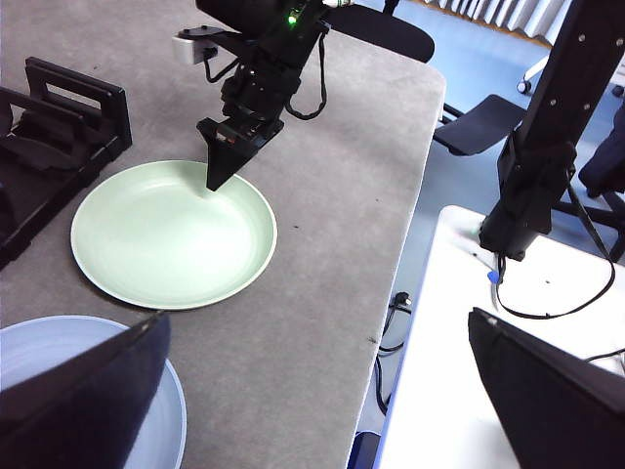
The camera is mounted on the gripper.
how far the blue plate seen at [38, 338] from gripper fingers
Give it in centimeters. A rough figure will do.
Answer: roughly 34 cm
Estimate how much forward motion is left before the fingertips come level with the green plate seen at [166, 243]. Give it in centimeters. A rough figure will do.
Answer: roughly 33 cm
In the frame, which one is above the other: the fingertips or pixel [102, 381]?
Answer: the fingertips
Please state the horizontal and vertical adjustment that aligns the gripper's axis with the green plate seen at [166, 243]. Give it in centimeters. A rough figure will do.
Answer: 16 cm to the left / 10 cm down
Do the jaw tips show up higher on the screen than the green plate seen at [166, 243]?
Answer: no
